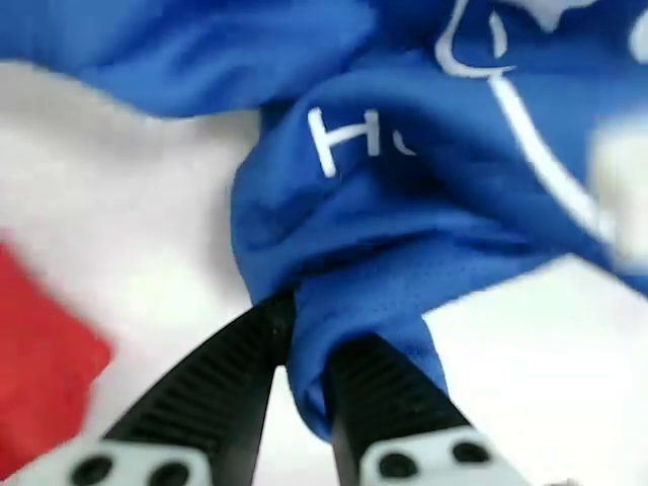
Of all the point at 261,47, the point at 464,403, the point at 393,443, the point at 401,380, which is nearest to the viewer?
the point at 393,443

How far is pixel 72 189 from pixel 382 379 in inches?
4.82

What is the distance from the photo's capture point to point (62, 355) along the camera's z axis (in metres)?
0.157

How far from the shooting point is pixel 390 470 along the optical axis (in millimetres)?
75

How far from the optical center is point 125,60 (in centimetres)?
11.9

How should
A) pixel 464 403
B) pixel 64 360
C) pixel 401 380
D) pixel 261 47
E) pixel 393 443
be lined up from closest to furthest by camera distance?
1. pixel 393 443
2. pixel 401 380
3. pixel 261 47
4. pixel 64 360
5. pixel 464 403

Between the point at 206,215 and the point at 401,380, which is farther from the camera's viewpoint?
the point at 206,215

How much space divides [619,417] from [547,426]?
0.031 m

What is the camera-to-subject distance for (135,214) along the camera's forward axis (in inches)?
6.27

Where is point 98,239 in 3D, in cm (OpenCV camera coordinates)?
(-8.0, -0.1, 16.3)

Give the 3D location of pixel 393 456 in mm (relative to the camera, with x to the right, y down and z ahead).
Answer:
(11, 35, 75)

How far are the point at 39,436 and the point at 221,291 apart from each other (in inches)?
3.06

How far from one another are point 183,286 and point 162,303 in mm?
12

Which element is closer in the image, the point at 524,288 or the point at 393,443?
the point at 393,443

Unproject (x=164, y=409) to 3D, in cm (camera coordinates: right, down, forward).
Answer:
(-3.0, 3.2, 8.7)

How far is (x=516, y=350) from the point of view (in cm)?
18.5

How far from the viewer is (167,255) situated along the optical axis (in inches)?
6.54

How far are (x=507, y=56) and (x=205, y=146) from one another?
96mm

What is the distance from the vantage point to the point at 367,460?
73mm

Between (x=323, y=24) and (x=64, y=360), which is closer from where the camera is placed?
(x=323, y=24)

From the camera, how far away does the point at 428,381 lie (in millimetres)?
97

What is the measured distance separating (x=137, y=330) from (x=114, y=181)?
2.40 inches

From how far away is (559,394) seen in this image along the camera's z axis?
0.194 metres
